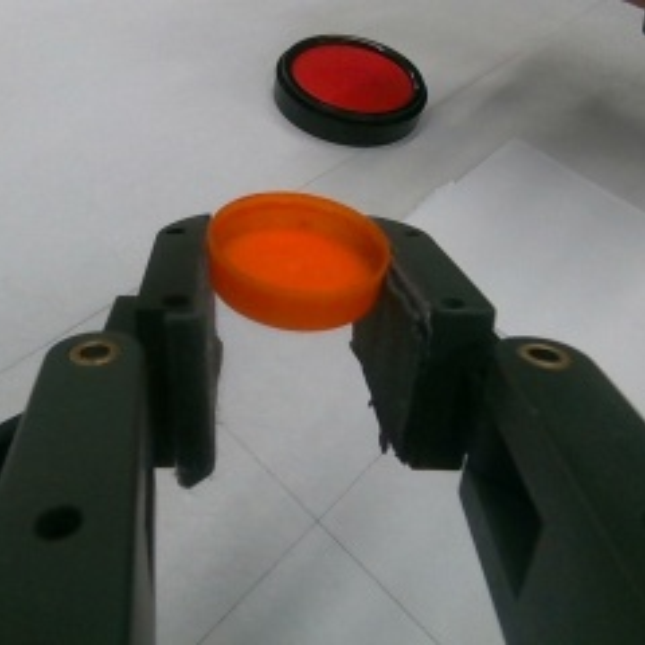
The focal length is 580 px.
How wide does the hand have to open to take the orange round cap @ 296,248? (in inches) 1.3 inches
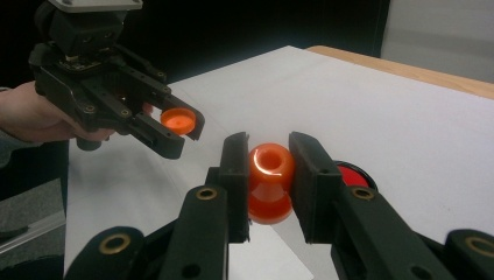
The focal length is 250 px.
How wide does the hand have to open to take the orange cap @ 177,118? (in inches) 1.0 inches
